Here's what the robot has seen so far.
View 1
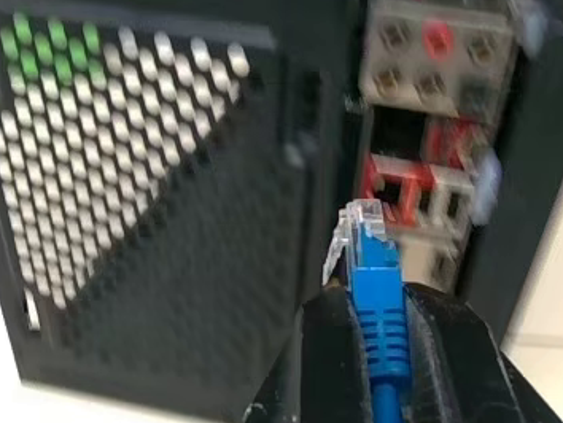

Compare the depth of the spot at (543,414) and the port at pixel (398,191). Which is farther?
Ranking the spot at (543,414) and the port at pixel (398,191) by depth, the farther comes out as the port at pixel (398,191).

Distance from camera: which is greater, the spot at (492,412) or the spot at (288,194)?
Of the spot at (492,412) and the spot at (288,194), the one farther from the camera is the spot at (288,194).

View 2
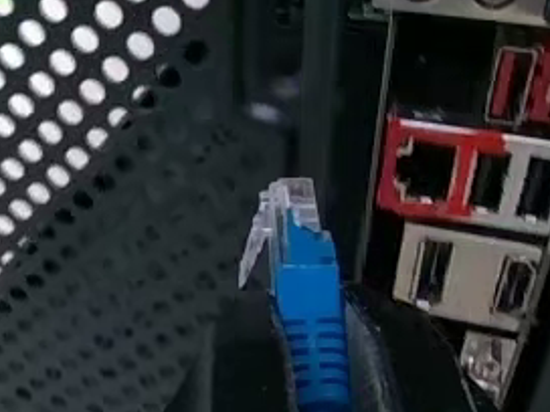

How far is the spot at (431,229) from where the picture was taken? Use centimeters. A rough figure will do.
The z-distance from the camera to the spot at (431,229) is 15 cm.

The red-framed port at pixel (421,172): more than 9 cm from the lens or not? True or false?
True

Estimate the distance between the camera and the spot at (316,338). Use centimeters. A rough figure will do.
The distance from the camera to the spot at (316,338) is 9 cm.

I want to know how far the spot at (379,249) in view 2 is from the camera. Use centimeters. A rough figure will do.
The camera sees the spot at (379,249) in view 2 at a depth of 16 cm.

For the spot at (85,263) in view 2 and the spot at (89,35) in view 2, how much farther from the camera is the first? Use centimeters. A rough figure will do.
The spot at (85,263) in view 2 sits deeper in the scene than the spot at (89,35) in view 2, by 4 cm.

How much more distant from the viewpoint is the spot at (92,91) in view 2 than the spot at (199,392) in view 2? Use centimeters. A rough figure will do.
The difference in camera distance, the spot at (92,91) in view 2 minus the spot at (199,392) in view 2, is 7 cm.

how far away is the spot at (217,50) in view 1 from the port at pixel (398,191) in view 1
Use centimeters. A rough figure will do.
distance from the port at pixel (398,191) in view 1 to the spot at (217,50) in view 1 is roughly 7 cm

